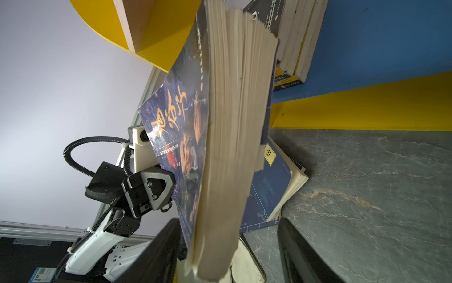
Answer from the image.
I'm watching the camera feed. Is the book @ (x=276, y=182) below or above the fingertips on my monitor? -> Above
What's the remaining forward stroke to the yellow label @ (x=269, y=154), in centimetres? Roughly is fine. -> ~28 centimetres
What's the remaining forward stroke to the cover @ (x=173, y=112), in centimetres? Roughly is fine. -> ~8 centimetres
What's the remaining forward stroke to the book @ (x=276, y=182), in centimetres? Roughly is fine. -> ~21 centimetres
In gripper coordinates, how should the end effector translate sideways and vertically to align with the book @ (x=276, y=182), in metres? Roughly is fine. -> 0.11 metres to the right, 0.16 metres down
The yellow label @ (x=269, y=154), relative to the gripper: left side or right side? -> Right
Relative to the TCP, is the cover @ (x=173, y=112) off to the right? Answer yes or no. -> No
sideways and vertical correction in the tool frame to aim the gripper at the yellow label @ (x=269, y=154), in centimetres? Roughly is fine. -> 11 centimetres to the right, 14 centimetres down
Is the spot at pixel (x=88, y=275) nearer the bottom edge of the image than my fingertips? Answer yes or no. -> Yes
